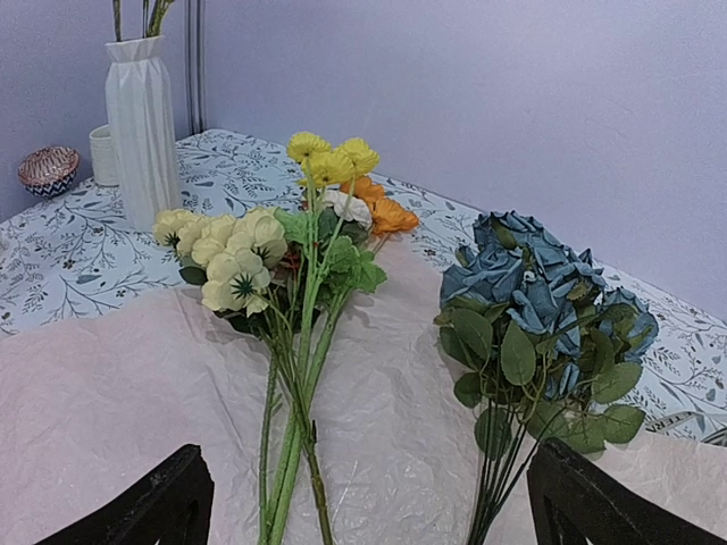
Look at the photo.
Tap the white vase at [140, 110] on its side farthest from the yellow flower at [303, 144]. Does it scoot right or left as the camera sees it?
right
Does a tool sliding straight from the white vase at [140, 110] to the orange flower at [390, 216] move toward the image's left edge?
no
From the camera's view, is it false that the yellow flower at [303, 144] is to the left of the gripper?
no
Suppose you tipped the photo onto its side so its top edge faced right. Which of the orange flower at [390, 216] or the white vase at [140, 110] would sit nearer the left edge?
the orange flower
